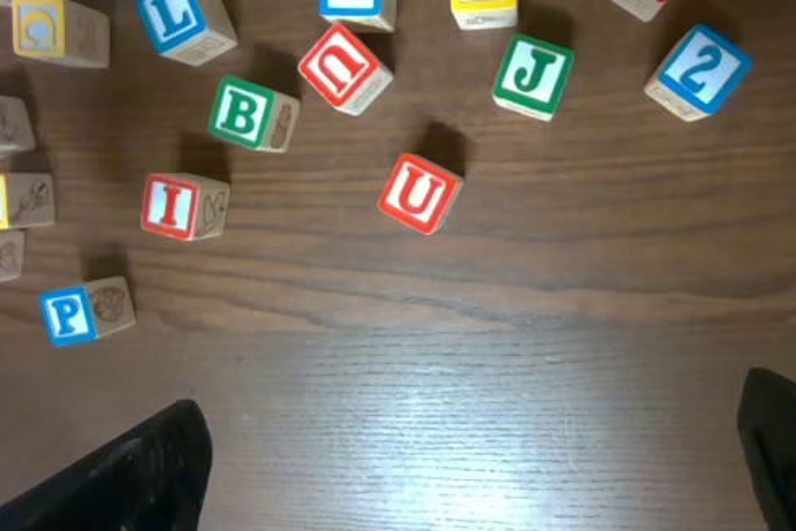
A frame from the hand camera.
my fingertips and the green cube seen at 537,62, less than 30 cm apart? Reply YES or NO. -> YES
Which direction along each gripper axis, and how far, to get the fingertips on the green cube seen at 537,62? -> 3.6 cm right; 4.5 cm up; 17.7 cm forward
